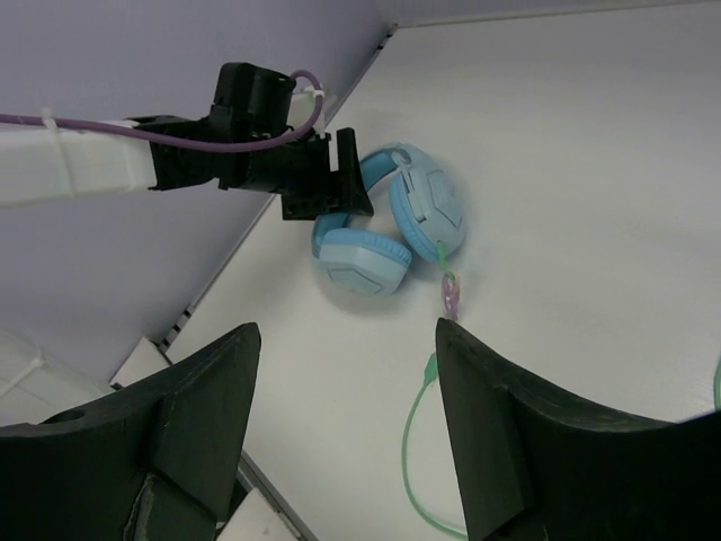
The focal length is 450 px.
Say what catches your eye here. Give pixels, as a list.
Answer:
- cable [430, 370]

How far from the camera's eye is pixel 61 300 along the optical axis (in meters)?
0.66

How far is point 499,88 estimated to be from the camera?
1.924 feet

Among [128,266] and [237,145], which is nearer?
[237,145]

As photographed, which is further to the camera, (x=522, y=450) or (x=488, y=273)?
(x=488, y=273)

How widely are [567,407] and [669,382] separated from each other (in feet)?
1.06

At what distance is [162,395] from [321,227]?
454 millimetres

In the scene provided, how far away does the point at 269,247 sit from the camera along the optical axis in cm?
68.8

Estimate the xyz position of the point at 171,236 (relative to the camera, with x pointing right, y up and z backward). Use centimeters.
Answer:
(-31.4, 6.2, -73.0)

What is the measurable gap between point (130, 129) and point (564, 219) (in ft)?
1.32

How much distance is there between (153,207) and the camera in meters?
0.70

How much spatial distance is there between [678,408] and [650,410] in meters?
0.02

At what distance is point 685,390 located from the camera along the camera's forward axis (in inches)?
12.66

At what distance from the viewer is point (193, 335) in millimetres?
681

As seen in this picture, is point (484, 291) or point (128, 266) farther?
point (128, 266)

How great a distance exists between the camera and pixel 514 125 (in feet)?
1.77

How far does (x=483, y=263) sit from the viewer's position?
1.536ft

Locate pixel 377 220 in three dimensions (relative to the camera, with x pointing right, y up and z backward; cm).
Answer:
(2.0, 7.0, -58.5)
